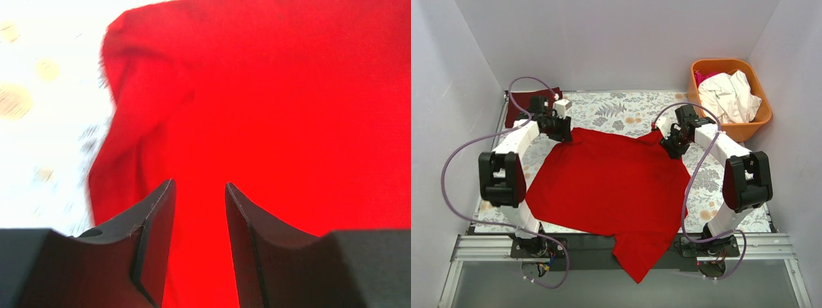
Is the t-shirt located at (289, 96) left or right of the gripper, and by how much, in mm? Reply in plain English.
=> Probably 91 millimetres to the right.
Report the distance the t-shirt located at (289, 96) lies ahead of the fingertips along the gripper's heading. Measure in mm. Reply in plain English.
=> The t-shirt located at (289, 96): 128 millimetres.
